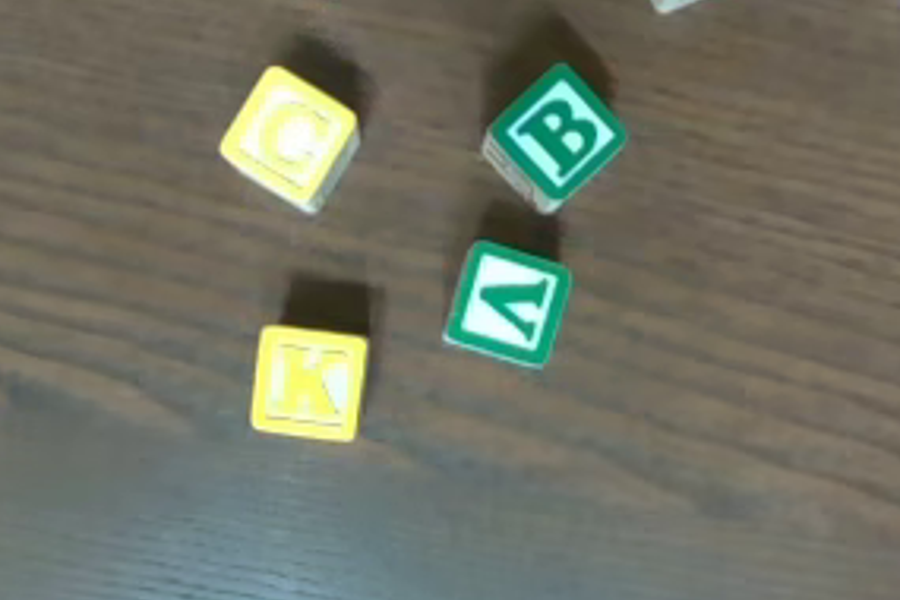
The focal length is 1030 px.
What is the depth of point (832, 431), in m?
0.331
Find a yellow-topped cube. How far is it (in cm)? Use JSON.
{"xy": [292, 140], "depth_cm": 29.2}
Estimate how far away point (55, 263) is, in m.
0.320
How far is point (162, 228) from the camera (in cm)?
32.1
